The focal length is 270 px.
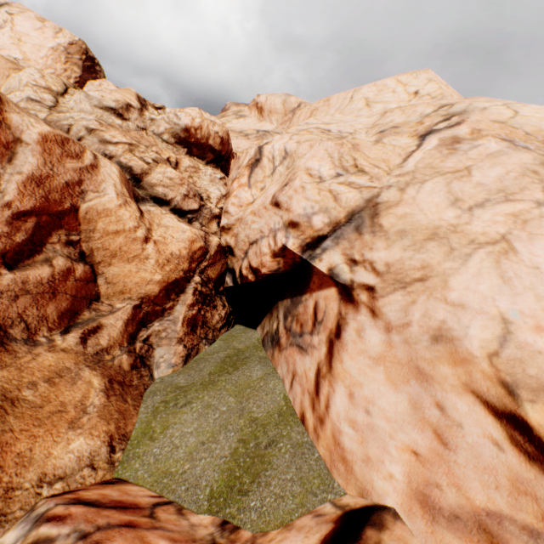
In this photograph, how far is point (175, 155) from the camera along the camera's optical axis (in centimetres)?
1163

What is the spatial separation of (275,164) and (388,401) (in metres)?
8.73

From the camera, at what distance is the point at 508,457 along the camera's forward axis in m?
3.75

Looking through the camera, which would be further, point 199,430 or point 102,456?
point 199,430

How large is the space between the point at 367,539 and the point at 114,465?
20.2 feet

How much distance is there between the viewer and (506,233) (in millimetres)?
5148

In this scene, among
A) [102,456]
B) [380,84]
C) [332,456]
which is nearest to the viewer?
[332,456]

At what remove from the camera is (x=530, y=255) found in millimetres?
4750

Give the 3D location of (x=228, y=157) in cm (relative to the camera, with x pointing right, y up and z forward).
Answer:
(-235, 615, 1463)

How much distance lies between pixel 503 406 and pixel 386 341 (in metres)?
2.03

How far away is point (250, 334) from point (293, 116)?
79.5 feet

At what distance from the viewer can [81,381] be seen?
283 inches

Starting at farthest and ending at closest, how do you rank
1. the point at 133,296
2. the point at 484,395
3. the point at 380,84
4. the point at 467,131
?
1. the point at 380,84
2. the point at 133,296
3. the point at 467,131
4. the point at 484,395

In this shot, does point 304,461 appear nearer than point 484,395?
No

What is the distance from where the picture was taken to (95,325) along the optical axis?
820 centimetres

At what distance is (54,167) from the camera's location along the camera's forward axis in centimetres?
666

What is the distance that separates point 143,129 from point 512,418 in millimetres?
13834

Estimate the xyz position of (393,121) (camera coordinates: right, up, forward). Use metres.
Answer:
(4.54, 5.62, 10.19)

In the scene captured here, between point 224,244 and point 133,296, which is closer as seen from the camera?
point 133,296

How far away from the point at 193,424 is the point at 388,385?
5.72 m

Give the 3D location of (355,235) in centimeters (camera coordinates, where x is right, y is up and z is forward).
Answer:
(218, 96, 709)

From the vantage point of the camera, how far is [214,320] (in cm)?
1245

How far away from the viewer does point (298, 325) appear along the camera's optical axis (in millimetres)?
8984
